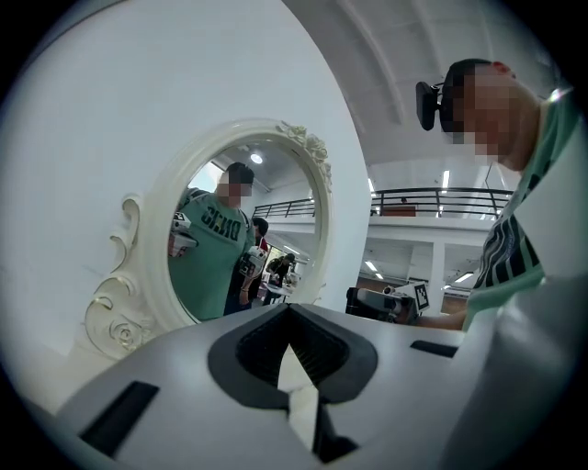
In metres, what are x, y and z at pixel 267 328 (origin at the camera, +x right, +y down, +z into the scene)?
(-0.016, 0.057, 0.075)

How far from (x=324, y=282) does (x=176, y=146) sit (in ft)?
1.88

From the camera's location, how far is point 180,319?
18.7cm

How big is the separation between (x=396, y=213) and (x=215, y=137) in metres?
3.75

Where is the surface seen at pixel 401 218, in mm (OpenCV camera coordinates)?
(2307, -344, 2497)

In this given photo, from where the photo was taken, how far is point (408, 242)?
2.43 m

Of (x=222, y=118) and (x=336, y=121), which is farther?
(x=336, y=121)

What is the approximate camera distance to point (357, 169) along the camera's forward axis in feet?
2.71

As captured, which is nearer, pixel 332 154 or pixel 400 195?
pixel 332 154

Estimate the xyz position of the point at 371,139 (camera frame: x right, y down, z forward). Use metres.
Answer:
(2.623, -3.191, 3.744)

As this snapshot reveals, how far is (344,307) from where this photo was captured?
2.459ft

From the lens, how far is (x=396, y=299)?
0.716 feet

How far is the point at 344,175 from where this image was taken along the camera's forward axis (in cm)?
63.3

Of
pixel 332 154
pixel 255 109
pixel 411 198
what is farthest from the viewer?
pixel 411 198

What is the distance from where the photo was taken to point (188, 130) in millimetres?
186

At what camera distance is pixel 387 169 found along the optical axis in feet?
13.92

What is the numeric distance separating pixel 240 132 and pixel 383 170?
5775 mm

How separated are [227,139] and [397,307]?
46.8 centimetres

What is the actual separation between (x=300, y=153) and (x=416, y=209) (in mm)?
3732

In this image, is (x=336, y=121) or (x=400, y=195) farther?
(x=400, y=195)

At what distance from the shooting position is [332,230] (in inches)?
20.50

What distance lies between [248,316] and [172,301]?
0.21 metres

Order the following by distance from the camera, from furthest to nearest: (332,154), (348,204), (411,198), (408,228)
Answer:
(411,198), (408,228), (348,204), (332,154)
